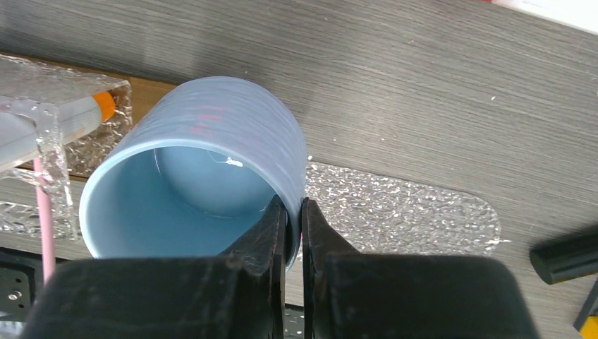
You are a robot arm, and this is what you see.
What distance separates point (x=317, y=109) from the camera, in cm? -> 27.3 cm
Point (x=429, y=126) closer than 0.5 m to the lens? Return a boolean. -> true
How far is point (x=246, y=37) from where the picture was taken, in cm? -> 24.8 cm
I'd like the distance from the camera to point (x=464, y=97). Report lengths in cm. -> 27.1 cm
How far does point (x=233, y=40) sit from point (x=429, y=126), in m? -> 0.188 m
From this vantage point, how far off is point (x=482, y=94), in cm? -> 27.0 cm
